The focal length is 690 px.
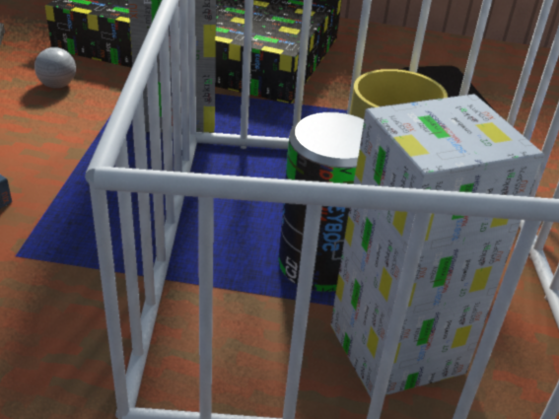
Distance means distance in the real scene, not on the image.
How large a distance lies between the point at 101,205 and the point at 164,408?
0.174 m

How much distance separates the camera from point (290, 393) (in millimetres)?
395

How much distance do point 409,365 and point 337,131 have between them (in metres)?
0.161

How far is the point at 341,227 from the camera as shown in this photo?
48.0cm

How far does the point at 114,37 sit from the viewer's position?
0.772 m

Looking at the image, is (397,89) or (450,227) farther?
(397,89)

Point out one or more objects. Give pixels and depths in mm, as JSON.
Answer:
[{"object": "box", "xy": [453, 244], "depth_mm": 381}, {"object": "ball", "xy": [54, 67], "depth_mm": 713}]

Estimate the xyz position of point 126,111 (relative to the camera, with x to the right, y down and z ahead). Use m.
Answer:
(-0.078, -0.050, 0.348)

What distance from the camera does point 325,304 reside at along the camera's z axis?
20.26 inches

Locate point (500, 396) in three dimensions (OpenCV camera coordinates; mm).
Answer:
(145, 123, 460)

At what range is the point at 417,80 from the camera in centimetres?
58.9

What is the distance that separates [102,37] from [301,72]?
0.923 feet

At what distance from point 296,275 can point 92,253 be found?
0.162 m

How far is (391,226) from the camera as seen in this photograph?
38.2cm

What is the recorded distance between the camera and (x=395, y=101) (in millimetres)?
608

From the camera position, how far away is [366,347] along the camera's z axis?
44.4cm
